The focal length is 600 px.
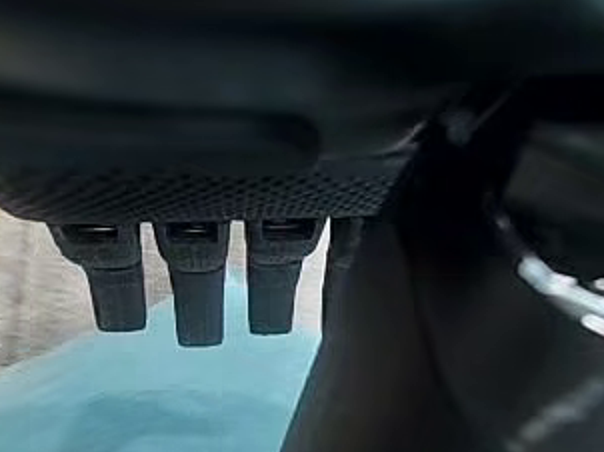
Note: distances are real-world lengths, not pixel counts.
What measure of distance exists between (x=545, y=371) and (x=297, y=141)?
36 mm

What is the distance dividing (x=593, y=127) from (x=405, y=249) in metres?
0.021

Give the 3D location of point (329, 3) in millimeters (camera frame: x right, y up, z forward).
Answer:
(2, 20, 56)

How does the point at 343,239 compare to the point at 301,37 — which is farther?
the point at 343,239

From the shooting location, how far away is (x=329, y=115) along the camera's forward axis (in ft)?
0.218

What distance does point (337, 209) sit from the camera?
91 millimetres

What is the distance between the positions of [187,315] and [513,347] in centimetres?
8.7

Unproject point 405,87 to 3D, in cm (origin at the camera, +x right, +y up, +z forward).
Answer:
(1.0, 1.4, 6.4)

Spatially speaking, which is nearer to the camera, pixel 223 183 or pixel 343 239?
pixel 223 183

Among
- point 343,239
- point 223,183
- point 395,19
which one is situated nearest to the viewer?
point 395,19

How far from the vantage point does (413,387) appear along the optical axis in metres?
0.068

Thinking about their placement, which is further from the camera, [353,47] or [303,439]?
[303,439]

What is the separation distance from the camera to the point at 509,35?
2.33 inches

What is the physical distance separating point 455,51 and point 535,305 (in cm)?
2.6

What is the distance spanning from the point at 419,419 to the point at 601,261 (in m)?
0.025

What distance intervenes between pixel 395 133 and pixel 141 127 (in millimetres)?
28

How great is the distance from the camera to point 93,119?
0.064 m

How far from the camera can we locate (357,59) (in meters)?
0.060

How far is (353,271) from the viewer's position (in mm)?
78

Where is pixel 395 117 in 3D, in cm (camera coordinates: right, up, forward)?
(1.0, 1.1, 6.8)

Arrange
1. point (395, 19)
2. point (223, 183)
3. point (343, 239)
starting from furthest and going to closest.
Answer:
1. point (343, 239)
2. point (223, 183)
3. point (395, 19)

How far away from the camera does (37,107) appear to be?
0.062 meters

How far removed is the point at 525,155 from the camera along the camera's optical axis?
0.064 meters
